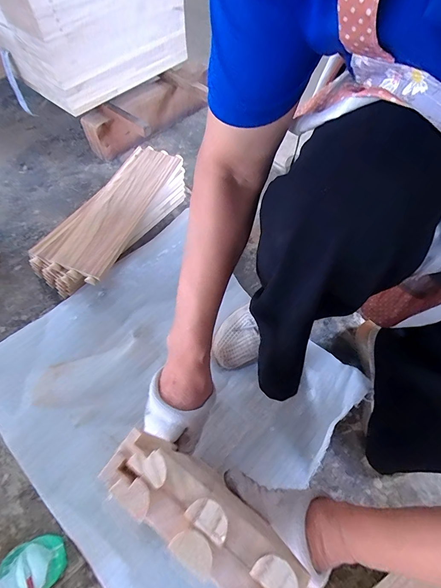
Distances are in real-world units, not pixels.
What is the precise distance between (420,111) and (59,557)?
62.9 cm

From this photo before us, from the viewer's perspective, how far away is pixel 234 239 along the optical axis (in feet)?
1.150

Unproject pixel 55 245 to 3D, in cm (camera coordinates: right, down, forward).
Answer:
(-33.1, -9.6, 61.6)

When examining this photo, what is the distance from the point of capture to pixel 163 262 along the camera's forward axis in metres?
0.656

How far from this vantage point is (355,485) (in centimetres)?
49.7

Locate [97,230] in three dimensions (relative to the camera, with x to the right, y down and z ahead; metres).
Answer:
(-0.257, -0.133, 0.640)

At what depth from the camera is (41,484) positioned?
484 mm

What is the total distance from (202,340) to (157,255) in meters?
0.365

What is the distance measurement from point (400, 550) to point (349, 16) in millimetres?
353

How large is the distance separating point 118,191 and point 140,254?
0.157m

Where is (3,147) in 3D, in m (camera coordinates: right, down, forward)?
(-0.612, -0.412, 0.867)

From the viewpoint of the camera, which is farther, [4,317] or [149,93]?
[149,93]

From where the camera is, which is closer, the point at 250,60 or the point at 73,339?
the point at 250,60

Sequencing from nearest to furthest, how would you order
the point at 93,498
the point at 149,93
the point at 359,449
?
1. the point at 93,498
2. the point at 359,449
3. the point at 149,93

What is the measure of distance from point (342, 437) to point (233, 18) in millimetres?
578

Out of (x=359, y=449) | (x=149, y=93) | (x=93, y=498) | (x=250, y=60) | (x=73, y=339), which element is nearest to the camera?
(x=250, y=60)

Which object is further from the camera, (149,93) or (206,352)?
(149,93)

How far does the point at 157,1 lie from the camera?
76.4 centimetres

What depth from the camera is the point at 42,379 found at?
559 mm

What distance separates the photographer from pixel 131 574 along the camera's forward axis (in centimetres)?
43.7

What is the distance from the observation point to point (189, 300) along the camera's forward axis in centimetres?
34.3

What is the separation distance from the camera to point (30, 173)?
0.847 metres

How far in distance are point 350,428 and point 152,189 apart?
0.629m
